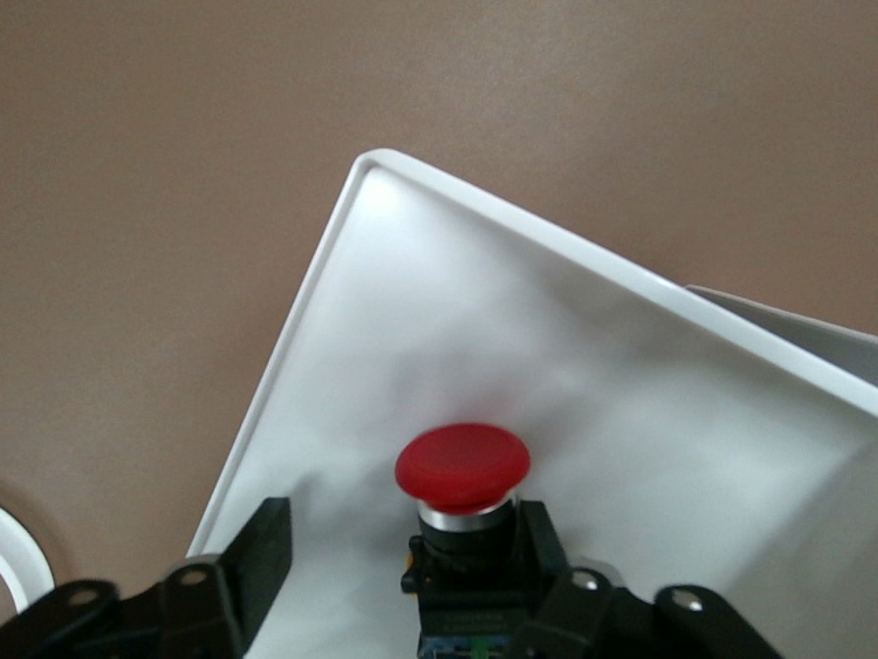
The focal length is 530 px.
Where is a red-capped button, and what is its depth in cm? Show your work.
Location: (458, 467)
Edges: (395, 468), (528, 468)
Span in pixels = 528 − 395 = 133 px
Real span ≈ 3.8 cm
Depth = focal length × real span ÷ span in pixels = 530 × 3.8 ÷ 133 = 15.1 cm
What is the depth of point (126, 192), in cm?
31.2
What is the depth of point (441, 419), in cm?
17.7
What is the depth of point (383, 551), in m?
0.191
